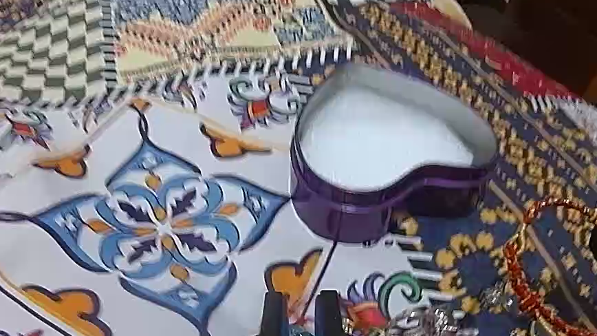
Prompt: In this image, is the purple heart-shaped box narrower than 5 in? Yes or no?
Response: Yes

